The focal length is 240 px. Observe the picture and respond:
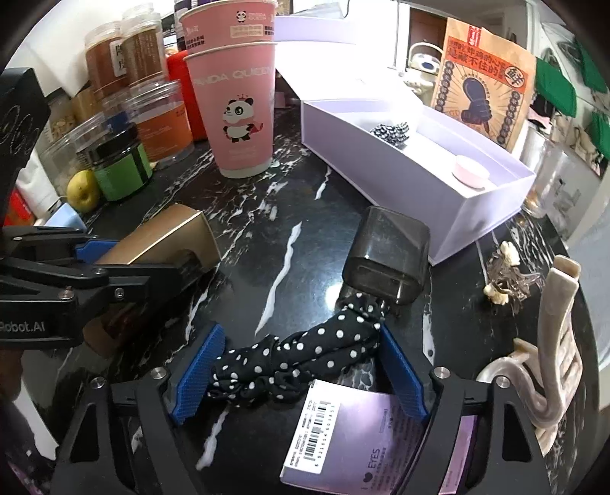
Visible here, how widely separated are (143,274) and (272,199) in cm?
12.9

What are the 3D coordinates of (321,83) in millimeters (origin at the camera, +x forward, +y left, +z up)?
(249, -28, 237)

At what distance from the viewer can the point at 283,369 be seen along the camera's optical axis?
89 mm

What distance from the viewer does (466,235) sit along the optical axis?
0.469ft

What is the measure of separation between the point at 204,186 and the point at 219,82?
108mm

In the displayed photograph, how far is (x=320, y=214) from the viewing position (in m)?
0.184

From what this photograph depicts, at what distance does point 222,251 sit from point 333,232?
81 millimetres

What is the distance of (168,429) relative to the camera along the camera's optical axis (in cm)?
4.5

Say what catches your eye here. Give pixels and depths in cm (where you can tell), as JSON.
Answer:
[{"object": "flower clip", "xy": [503, 274]}, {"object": "lemon", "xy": [82, 190]}, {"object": "gold box", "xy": [168, 236], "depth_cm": 10.7}, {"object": "pink panda cup", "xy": [240, 114], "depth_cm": 16.6}, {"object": "open lavender gift box", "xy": [400, 183], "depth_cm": 15.2}, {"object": "black polka-dot hair tie", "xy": [301, 354]}]

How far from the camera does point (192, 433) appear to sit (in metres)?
0.084

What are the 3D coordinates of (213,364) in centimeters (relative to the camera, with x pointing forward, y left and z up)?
(9.5, 4.0, -4.8)

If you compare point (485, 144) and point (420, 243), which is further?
point (485, 144)

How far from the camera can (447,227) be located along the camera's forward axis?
127 millimetres

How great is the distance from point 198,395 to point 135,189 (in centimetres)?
24.6

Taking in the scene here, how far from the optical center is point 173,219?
0.383ft

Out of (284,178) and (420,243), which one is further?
(284,178)

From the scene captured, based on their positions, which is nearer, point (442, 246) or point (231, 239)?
point (442, 246)

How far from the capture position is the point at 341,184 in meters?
0.212
